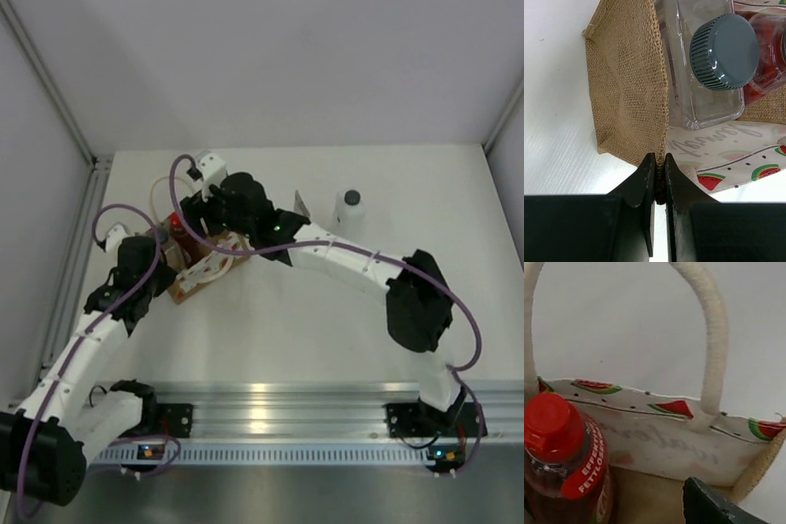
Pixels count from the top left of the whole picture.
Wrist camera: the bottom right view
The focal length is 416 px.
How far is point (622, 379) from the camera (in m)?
0.424
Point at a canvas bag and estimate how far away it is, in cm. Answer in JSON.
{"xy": [728, 463], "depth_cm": 28.6}
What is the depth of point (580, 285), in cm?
47.8
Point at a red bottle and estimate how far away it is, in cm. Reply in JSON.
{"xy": [559, 442], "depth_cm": 19.3}
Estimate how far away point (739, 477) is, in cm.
30.1
